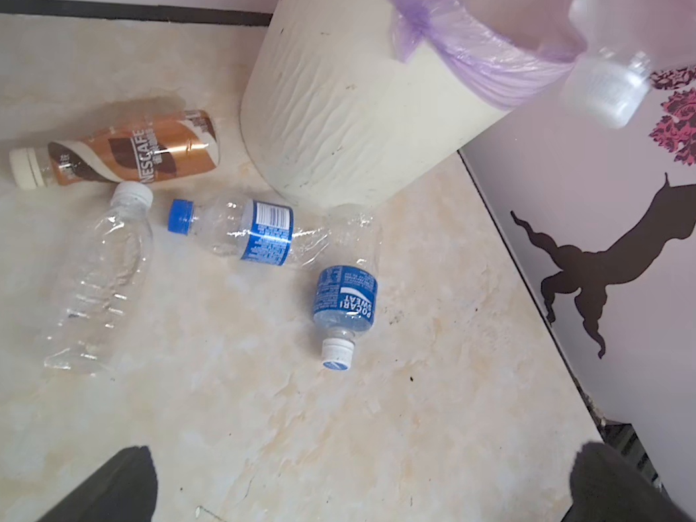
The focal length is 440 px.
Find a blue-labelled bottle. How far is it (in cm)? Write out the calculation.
Position in the image: (347, 292)
Opposite edges: (334, 369), (359, 211)
Size in the image = sqrt((359 - 334)^2 + (369 - 211)^2) = 160 px
Actual size ≈ 15.9 cm
Distance = focal length * actual size / size in the image = 440 * 15.9 / 160 = 43.7 cm
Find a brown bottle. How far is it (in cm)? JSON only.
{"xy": [165, 146], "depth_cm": 40.2}
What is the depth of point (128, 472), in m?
0.086
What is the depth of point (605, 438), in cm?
66.4
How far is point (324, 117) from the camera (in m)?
0.401
